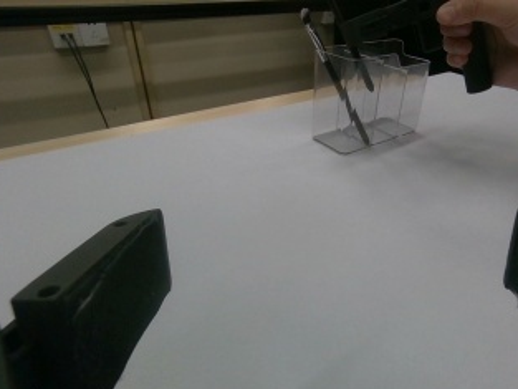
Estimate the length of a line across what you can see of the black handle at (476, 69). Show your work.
Real size ≈ 5.3 cm
Edge pixels: (471, 34), (480, 91)
Size in the image = √((480 - 471)² + (91 - 34)²) = 58 px
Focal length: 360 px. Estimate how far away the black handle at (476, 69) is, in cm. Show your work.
Distance from the camera = focal length · real size / size in the image = 360 · 5.3 / 58 = 32.9 cm
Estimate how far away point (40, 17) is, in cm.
82.5
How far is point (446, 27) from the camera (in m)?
0.314
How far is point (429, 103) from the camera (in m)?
0.545
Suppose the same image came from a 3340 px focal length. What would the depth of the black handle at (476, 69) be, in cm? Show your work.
Distance from the camera = focal length · real size / size in the image = 3340 · 5.3 / 58 = 305.2 cm
